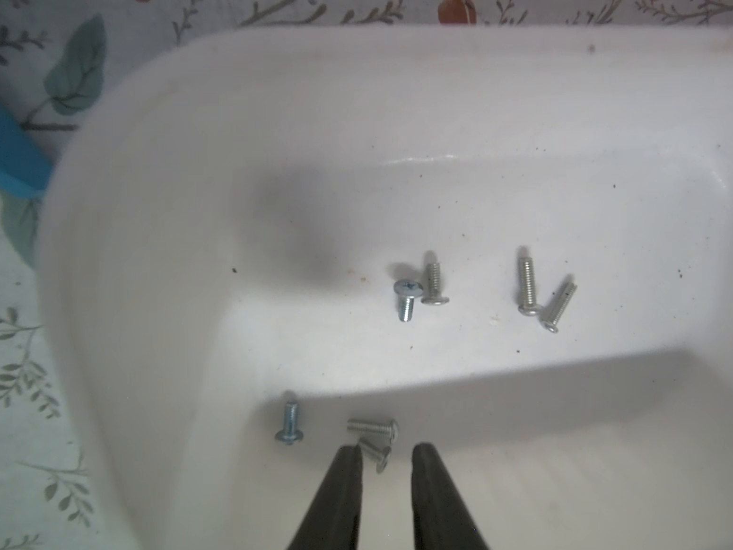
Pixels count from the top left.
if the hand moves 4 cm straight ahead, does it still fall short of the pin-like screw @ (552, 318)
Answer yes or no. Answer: Yes.
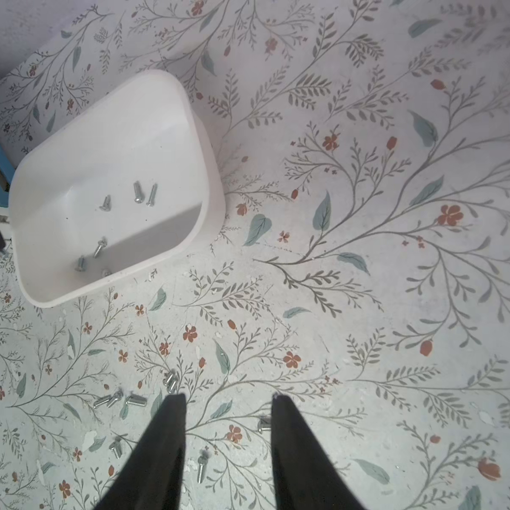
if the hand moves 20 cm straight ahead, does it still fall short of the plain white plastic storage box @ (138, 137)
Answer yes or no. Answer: Yes.
